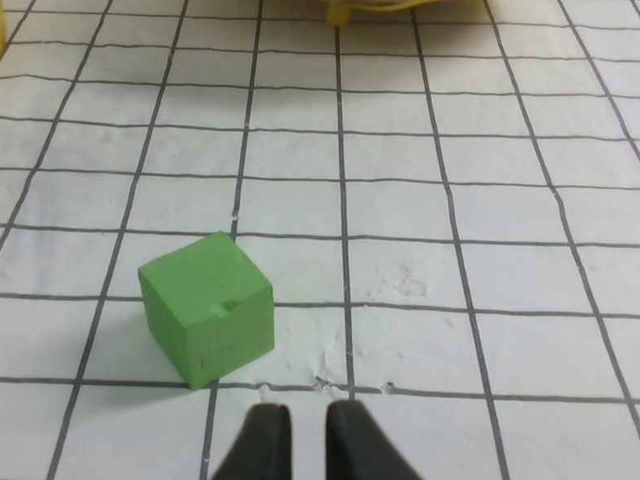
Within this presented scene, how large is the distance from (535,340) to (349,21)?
0.264 metres

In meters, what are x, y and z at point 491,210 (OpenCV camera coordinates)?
(0.077, -0.013, 0.342)

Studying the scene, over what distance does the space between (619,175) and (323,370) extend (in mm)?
188

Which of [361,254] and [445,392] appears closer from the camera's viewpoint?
[445,392]

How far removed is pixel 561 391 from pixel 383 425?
66mm

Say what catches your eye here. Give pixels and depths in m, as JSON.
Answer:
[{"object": "green cube", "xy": [208, 308], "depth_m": 0.242}]

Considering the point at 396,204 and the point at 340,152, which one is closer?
the point at 396,204

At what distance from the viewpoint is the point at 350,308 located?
293 mm

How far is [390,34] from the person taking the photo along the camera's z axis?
1.516ft

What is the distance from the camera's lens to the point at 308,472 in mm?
239

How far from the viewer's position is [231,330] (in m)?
0.251

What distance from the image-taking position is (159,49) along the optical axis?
0.440m

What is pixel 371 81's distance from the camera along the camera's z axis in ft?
1.382

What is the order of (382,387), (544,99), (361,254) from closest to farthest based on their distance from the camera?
(382,387) → (361,254) → (544,99)

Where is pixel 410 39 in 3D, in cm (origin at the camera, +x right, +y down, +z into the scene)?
(5.4, -12.1, 45.9)

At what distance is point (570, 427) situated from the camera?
10.15 inches

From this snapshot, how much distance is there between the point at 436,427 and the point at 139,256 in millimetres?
140

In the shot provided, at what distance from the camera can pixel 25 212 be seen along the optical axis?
0.327m
